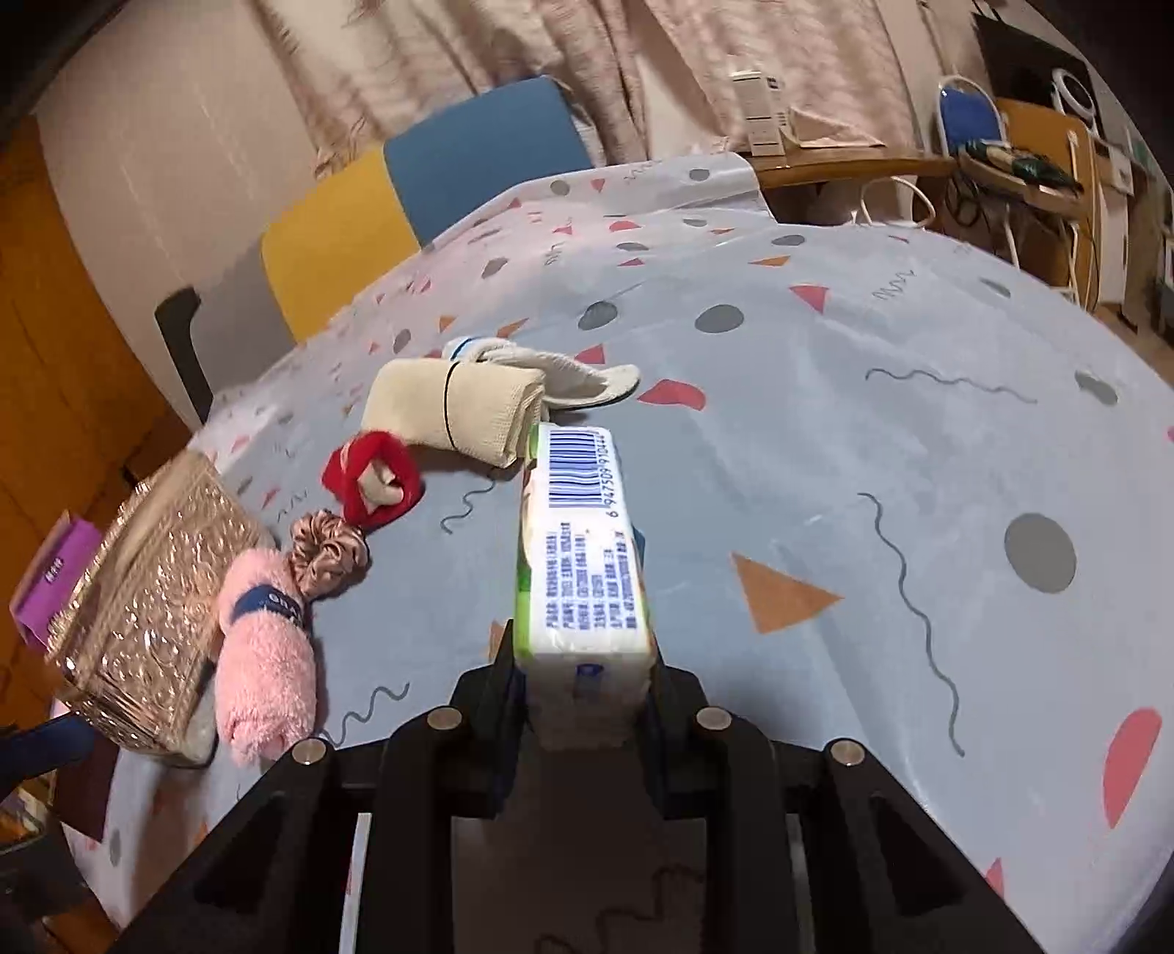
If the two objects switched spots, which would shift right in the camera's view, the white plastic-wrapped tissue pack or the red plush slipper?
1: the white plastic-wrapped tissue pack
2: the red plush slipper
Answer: 2
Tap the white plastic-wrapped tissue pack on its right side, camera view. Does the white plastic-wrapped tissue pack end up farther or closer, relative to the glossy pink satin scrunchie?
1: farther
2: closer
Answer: 2
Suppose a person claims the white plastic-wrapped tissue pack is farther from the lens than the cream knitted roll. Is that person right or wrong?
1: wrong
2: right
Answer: 1
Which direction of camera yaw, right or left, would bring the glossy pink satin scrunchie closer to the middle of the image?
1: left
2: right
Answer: 1
